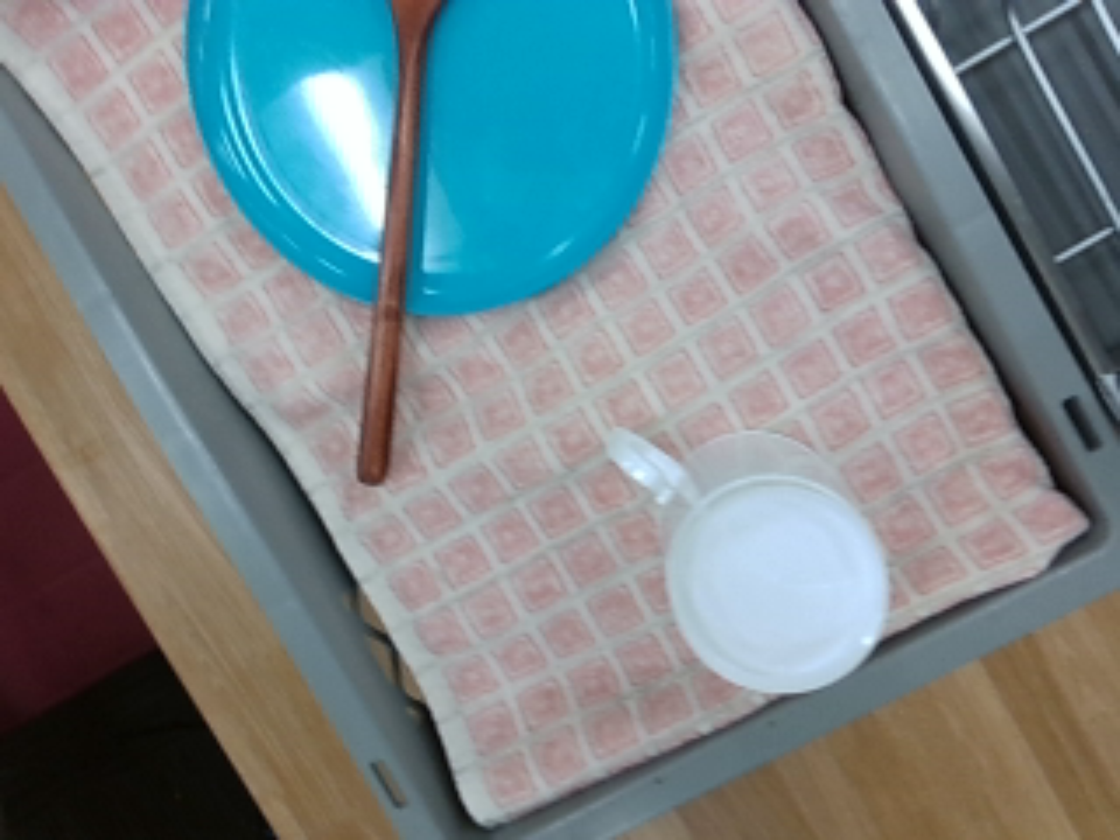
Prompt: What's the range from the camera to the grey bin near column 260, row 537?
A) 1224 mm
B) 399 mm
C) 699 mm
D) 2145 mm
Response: B

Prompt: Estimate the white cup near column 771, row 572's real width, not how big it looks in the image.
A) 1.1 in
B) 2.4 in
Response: B

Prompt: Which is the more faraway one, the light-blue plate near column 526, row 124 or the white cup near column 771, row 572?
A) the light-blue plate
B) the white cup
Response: A

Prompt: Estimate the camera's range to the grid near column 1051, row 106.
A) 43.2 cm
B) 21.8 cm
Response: A

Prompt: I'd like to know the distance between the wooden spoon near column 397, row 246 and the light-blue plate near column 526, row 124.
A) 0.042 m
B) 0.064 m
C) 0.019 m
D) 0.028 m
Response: B

